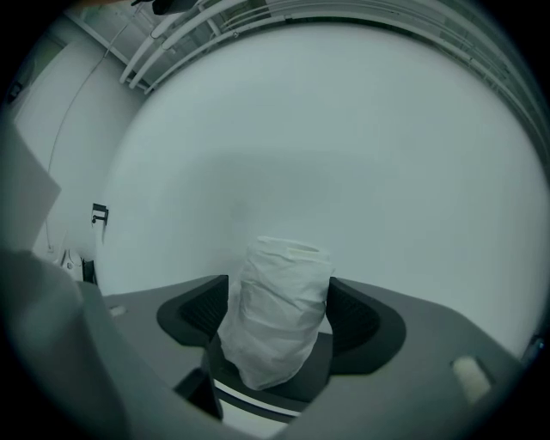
Of the spot at (179,151) and the spot at (288,119), which is a longer way from the camera? Answer in JSON.
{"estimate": "spot at (179,151)"}
distance from camera to the spot at (317,168)? Give it in inches. Answer in JSON.
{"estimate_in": 7.4}
What is the distance between the spot at (179,151) and the spot at (224,193), measured point to point? Give it in inches. Answer in JSON.
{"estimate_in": 7.5}
Need depth of the spot at (261,185) from the camera. Give it in inches. Answer in JSON.
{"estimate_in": 7.8}
camera to the spot at (224,193) distance pls
Give it in inches. Answer in JSON.
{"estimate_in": 8.3}
quick check: the spot at (343,170) or the spot at (259,115) closer to cam? Answer in JSON.
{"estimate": "spot at (343,170)"}
How far apart are the spot at (259,115) and the spot at (261,185) in real space, point to point? Give it in inches. Answer in JSON.
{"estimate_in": 6.6}
